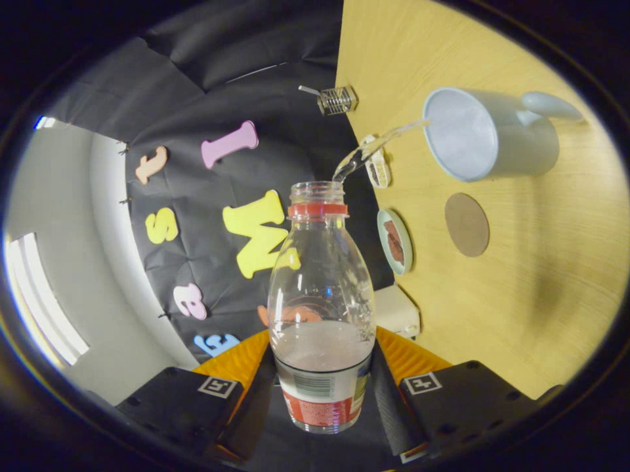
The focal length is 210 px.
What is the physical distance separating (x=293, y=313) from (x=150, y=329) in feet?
6.259

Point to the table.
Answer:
(550, 275)

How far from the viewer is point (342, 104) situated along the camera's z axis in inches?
18.54

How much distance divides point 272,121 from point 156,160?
0.727m

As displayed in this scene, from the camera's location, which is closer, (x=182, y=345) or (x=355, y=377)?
(x=355, y=377)

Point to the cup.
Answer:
(487, 134)

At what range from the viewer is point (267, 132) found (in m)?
0.774

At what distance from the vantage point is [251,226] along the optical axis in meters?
0.858

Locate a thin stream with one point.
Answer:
(376, 147)

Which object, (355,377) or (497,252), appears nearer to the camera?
(355,377)

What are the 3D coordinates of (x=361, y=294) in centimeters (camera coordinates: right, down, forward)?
(2.3, 3.3, 10.1)

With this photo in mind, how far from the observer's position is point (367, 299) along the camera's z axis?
0.103 m

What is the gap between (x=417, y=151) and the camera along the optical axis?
294 mm

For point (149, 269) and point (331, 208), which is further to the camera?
point (149, 269)

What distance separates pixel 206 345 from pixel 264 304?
634 millimetres

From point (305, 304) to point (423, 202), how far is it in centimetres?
33.2

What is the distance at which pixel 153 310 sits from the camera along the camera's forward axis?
1.140 meters

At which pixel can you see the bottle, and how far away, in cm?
[320,295], 9.5 cm

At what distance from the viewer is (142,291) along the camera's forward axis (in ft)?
3.693

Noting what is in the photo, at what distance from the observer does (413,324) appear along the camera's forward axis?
48.5 cm

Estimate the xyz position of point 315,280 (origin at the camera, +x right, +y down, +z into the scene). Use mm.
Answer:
(0, 23, 97)
